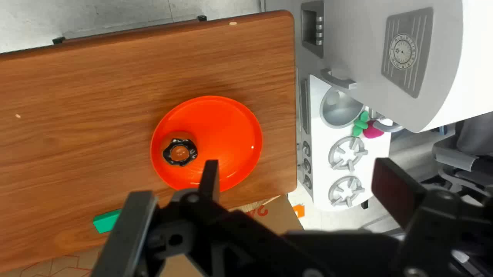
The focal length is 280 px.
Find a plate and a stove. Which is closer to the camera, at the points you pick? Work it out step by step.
Plate: pixel (231, 127), depth ≈ 47.1 cm
Stove: pixel (349, 173), depth ≈ 108.6 cm
Compare the depths: 47.1 < 108.6
Answer: plate
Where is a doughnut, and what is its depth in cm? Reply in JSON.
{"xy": [179, 142], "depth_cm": 43.8}
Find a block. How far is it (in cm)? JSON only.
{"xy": [103, 222], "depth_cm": 48.8}
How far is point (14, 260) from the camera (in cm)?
48.5
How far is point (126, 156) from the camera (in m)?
0.450
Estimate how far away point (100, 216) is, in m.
0.487
